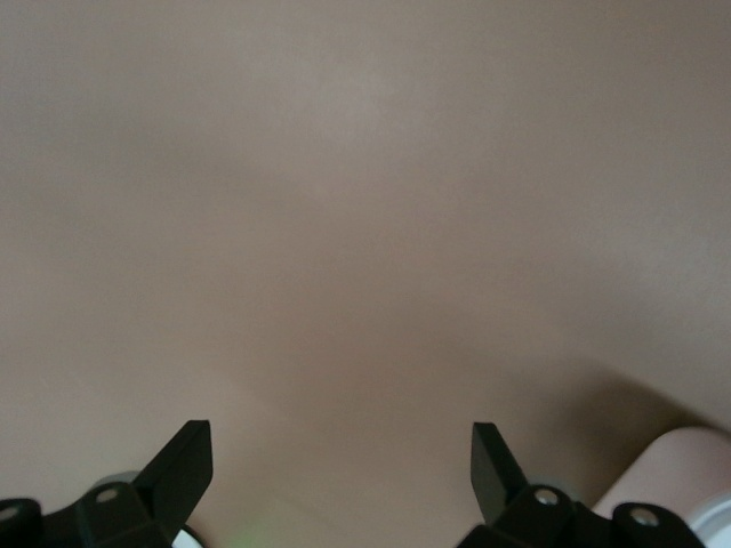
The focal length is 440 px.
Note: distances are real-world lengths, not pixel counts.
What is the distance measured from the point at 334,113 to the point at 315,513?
49.6cm

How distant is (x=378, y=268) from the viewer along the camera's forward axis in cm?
49.5

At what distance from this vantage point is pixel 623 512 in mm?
98

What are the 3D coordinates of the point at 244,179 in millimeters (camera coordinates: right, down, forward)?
(-142, -114, 507)

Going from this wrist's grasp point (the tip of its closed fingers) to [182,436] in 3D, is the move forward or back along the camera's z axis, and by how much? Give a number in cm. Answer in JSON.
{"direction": "back", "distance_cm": 2.8}

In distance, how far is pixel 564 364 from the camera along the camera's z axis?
472mm

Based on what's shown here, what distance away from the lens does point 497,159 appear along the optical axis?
1.465 ft

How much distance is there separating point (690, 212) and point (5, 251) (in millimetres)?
826

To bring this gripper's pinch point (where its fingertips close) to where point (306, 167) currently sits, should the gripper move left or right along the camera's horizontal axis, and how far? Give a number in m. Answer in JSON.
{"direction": "left", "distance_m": 0.059}

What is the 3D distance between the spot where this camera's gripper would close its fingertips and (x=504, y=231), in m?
0.349

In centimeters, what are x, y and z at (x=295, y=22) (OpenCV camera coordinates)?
(-7.8, -27.0, 46.2)

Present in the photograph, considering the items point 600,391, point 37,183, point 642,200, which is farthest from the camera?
point 37,183

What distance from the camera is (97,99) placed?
527 mm

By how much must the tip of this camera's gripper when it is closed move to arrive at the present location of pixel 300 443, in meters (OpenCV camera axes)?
(-0.076, 0.147, 0.397)

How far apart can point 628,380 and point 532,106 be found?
29.9cm

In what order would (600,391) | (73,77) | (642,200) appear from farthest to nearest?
(73,77) > (600,391) > (642,200)

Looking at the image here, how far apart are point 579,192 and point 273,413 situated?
436 mm

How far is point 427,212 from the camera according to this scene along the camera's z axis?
0.471m

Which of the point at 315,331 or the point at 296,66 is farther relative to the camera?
the point at 315,331

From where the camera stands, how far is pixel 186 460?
0.131 m

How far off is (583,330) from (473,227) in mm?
157

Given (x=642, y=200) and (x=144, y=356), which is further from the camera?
(x=144, y=356)

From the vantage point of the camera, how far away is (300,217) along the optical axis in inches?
19.77

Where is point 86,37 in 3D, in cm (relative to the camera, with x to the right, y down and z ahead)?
(-33.1, -28.3, 51.4)

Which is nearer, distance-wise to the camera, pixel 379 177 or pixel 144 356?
pixel 379 177

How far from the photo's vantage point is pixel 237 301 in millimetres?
540

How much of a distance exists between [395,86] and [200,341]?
385 millimetres
